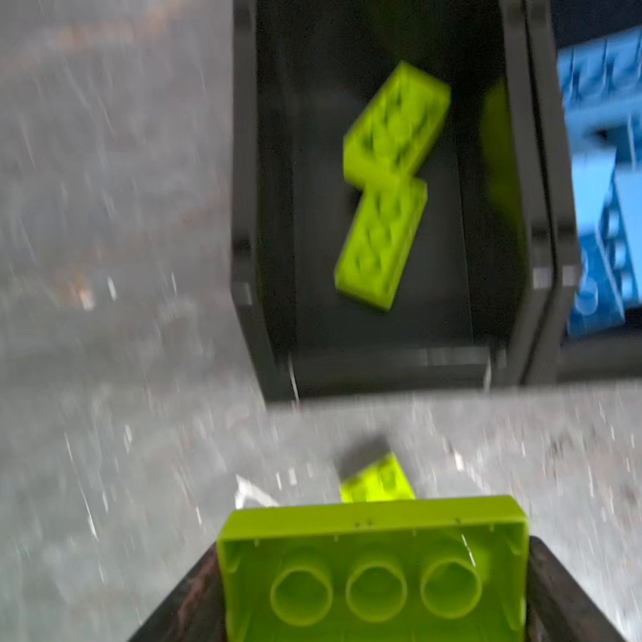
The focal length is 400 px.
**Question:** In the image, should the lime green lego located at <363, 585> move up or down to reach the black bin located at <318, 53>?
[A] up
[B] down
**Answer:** [A]

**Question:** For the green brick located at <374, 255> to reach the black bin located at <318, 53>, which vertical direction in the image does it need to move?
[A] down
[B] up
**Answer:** [B]

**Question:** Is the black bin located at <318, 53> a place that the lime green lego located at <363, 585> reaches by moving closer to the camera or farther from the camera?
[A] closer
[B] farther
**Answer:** [B]

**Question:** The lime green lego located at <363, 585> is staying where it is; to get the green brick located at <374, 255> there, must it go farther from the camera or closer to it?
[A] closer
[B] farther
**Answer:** [A]

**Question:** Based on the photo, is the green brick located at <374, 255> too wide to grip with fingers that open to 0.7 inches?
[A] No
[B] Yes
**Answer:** [B]

